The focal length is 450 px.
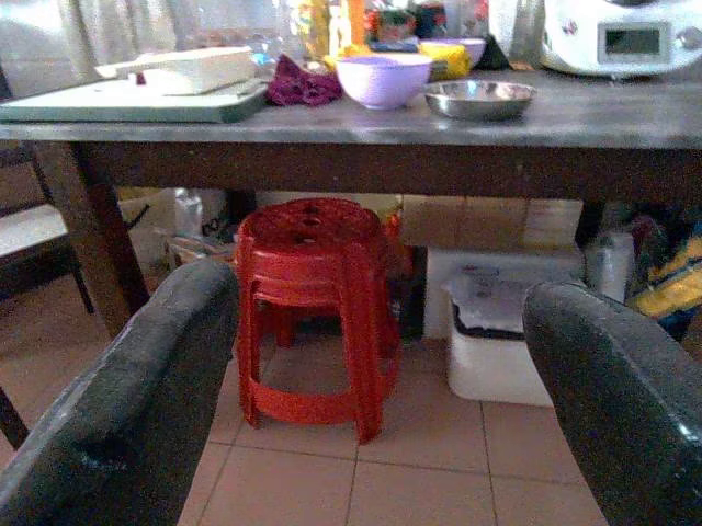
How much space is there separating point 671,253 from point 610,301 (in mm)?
1063

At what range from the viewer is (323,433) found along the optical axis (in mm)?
1017

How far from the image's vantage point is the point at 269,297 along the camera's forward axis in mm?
842

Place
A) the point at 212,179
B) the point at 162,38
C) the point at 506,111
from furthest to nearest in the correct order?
the point at 162,38, the point at 212,179, the point at 506,111

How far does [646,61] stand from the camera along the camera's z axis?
31.08 inches

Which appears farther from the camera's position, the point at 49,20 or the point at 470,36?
the point at 49,20

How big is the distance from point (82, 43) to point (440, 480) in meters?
1.386

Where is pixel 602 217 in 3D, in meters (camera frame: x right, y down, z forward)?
(0.624, -0.106, 1.115)

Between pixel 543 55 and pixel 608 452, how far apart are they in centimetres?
104.8

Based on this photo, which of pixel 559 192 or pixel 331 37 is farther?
pixel 331 37

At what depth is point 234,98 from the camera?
2.068ft

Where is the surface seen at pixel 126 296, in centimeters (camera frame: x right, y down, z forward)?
(-41.3, 6.7, 80.2)

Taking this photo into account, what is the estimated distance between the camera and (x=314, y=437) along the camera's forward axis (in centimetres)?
100.9

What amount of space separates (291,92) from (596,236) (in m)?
0.856

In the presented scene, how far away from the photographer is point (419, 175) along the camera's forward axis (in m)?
0.586

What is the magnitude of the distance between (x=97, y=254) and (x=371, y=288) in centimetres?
48.1

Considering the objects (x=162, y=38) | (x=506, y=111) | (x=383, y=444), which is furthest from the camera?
(x=162, y=38)

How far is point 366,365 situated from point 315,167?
0.457 m

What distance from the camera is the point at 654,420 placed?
62 mm

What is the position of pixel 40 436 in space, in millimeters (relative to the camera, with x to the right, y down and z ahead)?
(-40, 23, 56)

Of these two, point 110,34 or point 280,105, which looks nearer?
point 280,105

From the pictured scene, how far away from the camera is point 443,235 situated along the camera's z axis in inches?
44.10

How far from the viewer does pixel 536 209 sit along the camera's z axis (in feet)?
3.571
